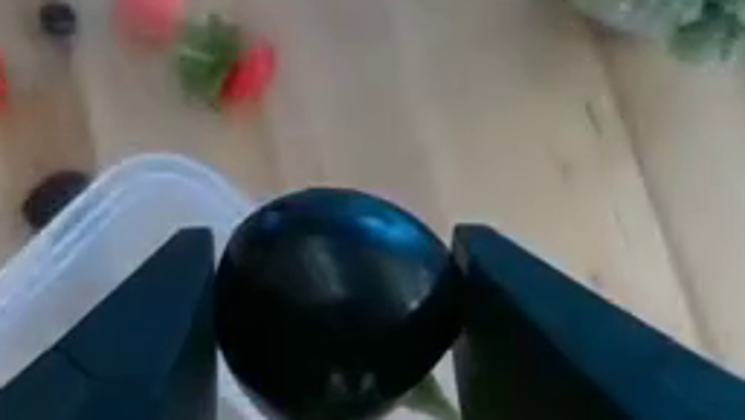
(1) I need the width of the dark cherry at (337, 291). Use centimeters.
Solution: 2.4 centimeters
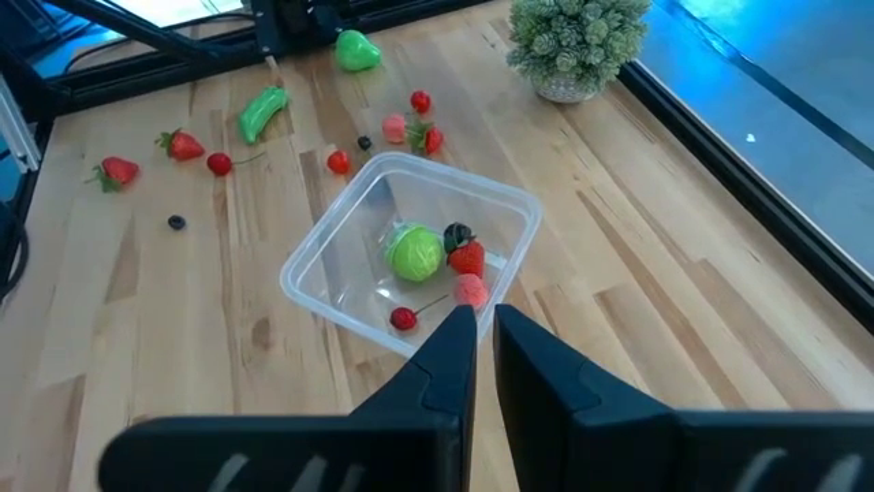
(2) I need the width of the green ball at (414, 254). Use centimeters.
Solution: 4.8 centimeters
